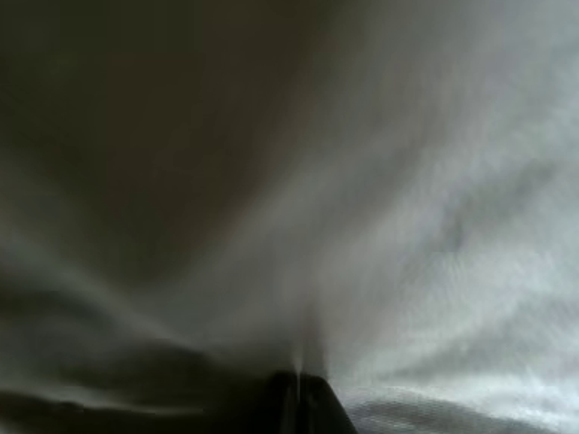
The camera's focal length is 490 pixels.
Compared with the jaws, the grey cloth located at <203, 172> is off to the left.
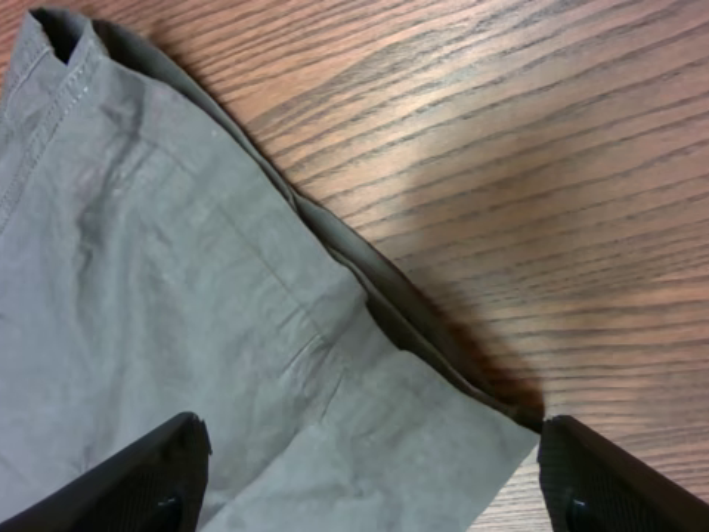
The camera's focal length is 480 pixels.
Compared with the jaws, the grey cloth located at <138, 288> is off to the left.
